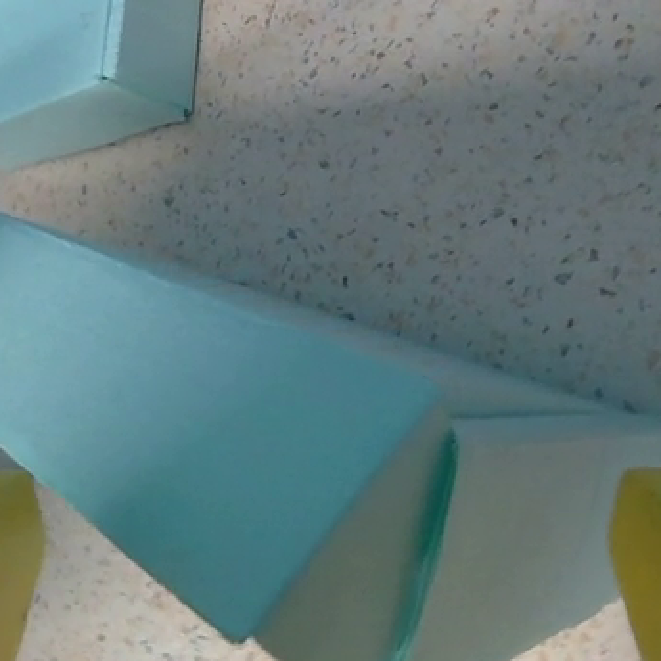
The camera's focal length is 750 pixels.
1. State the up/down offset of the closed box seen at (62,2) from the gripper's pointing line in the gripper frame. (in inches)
0.8 inches up.
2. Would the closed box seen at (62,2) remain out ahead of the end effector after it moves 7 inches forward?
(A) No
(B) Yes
B
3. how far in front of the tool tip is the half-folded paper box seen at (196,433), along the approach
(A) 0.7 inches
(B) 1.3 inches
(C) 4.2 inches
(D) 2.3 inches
A
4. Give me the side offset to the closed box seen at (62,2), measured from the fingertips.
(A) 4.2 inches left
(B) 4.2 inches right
A
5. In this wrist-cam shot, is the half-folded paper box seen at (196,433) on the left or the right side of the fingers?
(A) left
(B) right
A
